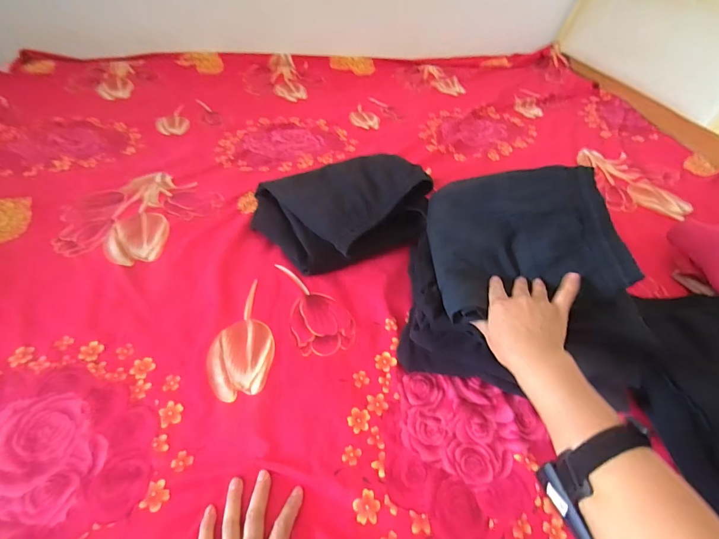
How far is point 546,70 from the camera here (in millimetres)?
1485

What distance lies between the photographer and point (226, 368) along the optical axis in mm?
533

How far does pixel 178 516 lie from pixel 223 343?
217 mm

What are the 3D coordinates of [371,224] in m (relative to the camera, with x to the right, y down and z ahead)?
(0.020, -0.080, 0.676)

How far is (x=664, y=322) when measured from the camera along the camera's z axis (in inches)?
22.46

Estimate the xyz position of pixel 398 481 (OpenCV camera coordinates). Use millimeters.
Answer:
(46, 250, 450)

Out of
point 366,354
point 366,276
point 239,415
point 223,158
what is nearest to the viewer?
point 239,415

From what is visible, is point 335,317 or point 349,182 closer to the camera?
point 335,317

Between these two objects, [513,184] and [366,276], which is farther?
[366,276]

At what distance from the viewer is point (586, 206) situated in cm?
52.4

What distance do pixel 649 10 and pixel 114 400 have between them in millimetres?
1649

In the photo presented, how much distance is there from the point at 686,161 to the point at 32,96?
6.285 feet

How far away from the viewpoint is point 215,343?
56.0cm

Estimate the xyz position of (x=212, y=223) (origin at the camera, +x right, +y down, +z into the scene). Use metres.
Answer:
(-0.293, -0.091, 0.759)

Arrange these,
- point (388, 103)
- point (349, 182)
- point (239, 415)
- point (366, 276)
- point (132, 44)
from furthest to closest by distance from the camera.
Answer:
1. point (132, 44)
2. point (388, 103)
3. point (349, 182)
4. point (366, 276)
5. point (239, 415)

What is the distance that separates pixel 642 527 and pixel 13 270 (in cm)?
91.0

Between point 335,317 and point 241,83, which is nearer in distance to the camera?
point 335,317

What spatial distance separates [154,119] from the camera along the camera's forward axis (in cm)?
114.3

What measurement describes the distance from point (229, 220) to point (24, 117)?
2.737 ft

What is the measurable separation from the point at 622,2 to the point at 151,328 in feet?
5.270

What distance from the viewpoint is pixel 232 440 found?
467 millimetres

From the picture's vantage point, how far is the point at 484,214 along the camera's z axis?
58.6 cm

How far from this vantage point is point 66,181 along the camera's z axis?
2.832ft
